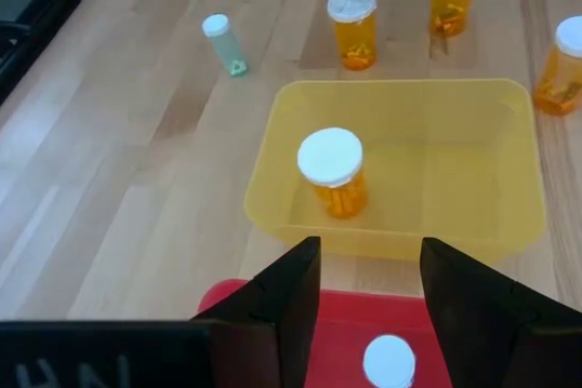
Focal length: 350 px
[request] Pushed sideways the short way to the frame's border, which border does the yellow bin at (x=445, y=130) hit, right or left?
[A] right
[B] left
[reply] [A]
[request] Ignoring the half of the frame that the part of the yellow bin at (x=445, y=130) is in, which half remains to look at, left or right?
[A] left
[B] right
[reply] [A]
